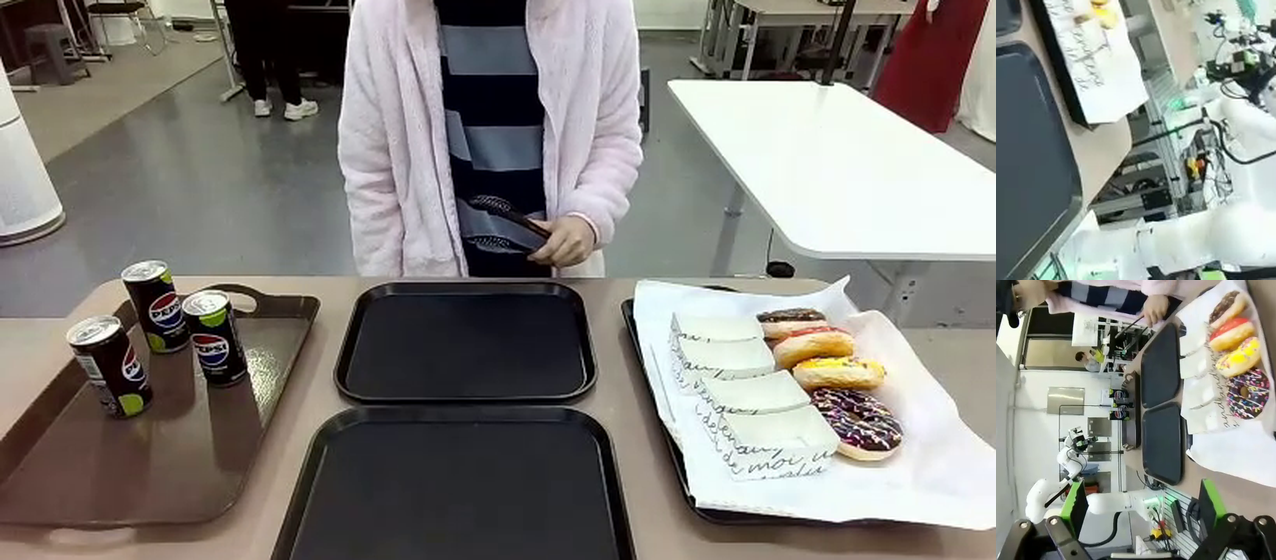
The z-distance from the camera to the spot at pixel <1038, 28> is 784 mm.
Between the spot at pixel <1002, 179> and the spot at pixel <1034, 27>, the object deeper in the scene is the spot at pixel <1034, 27>.
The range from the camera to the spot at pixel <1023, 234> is 585 mm.
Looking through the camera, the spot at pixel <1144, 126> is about 2957 mm away.
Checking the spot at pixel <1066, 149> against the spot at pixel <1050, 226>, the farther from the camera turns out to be the spot at pixel <1066, 149>.
